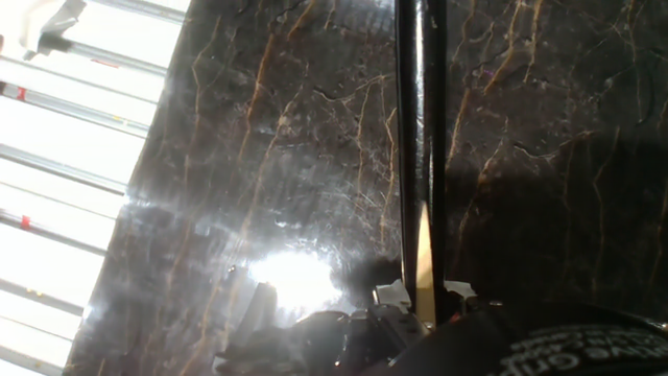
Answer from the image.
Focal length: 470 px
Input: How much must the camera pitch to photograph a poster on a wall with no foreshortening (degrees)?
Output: 83 degrees
